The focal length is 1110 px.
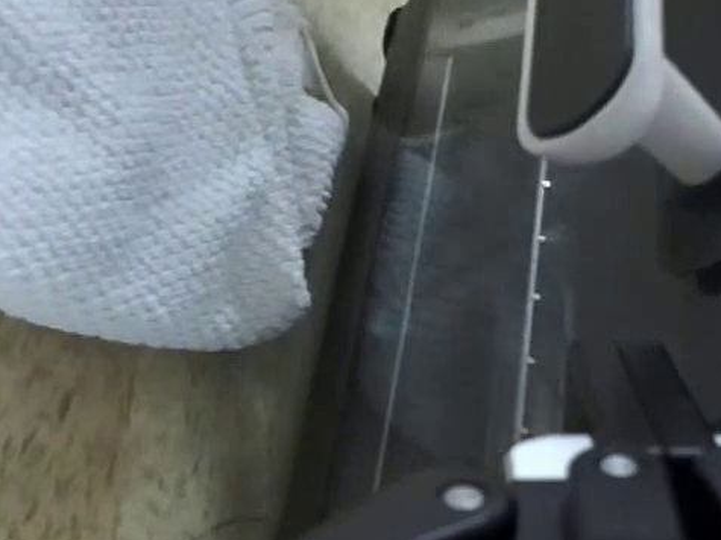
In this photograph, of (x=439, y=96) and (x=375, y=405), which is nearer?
(x=375, y=405)

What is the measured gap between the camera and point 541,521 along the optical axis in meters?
0.124

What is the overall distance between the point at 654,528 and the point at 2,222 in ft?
0.555

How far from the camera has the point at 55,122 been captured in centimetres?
25.8

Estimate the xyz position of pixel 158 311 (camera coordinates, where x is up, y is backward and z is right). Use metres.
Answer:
(-0.010, -0.278, -0.050)

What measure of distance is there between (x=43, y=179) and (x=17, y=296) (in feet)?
0.089

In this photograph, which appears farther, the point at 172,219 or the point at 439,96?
the point at 439,96

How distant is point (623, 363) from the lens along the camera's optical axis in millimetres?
156

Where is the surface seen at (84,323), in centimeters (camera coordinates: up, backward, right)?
(-1.2, -25.8, -6.3)

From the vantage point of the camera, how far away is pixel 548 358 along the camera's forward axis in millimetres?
282

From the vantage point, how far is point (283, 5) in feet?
1.265

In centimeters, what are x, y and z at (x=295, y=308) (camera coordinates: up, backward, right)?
(-1.1, -33.0, -1.9)

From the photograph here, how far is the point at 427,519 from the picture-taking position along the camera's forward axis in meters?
0.115

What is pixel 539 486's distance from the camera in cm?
13.1

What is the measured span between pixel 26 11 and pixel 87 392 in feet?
0.298

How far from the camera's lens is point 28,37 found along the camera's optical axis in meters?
0.257

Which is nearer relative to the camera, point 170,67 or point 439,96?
point 170,67

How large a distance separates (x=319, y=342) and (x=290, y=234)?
0.157 ft

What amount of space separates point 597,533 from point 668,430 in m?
0.033

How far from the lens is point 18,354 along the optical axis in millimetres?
260

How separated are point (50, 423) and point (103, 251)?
0.139 feet
